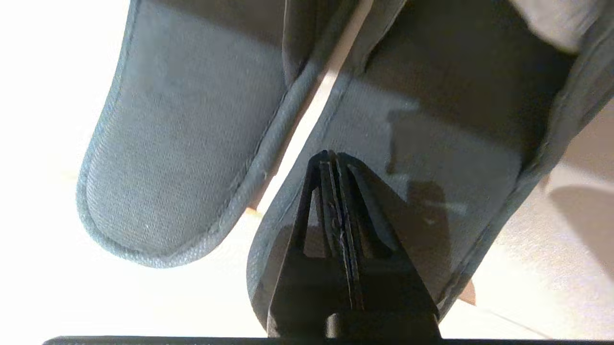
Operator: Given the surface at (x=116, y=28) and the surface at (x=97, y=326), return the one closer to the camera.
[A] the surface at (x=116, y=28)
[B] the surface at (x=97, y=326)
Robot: [A]
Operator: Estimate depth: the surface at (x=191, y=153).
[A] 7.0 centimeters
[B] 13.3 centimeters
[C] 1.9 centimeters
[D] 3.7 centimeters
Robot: [B]
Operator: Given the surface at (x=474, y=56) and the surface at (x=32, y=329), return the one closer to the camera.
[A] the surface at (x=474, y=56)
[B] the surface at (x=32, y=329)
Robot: [A]
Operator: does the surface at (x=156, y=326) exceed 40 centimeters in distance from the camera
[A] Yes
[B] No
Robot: [B]
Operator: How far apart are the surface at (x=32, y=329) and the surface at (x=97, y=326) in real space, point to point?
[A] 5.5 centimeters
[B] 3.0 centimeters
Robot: [A]
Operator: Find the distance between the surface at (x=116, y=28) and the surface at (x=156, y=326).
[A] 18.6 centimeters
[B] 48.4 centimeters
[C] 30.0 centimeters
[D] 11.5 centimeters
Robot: [A]
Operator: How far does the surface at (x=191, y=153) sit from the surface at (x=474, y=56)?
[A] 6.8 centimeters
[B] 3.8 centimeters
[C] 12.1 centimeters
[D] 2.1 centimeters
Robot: [C]
